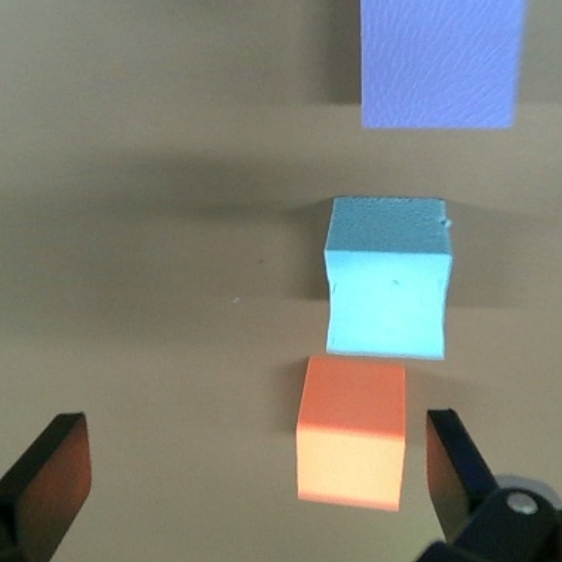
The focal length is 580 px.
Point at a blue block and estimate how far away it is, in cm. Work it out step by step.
Position in the image: (442, 24)
Endpoints: (362, 46), (521, 46)
Size in pixels = 521 - 362 = 159 px
Physical size ≈ 5.9 cm
Depth = focal length × physical size / size in pixels = 580 × 5.9 / 159 = 21.5 cm
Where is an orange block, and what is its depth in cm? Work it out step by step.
Position in the image: (349, 430)
Endpoints: (297, 426), (406, 437)
Size in pixels = √((406 - 297)² + (437 - 426)²) = 110 px
Physical size ≈ 6.3 cm
Depth = focal length × physical size / size in pixels = 580 × 6.3 / 110 = 33.2 cm
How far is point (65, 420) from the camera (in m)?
0.142
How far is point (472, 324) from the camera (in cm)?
34.4
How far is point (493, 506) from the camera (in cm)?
10.4
